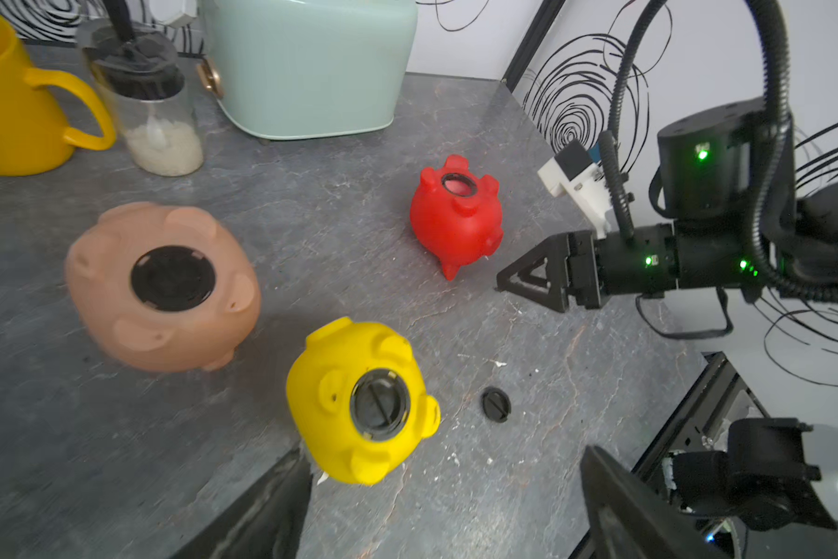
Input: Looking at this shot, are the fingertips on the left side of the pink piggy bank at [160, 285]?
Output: no
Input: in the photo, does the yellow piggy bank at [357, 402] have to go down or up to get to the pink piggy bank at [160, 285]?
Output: up
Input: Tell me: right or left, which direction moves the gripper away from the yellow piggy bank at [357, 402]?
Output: right
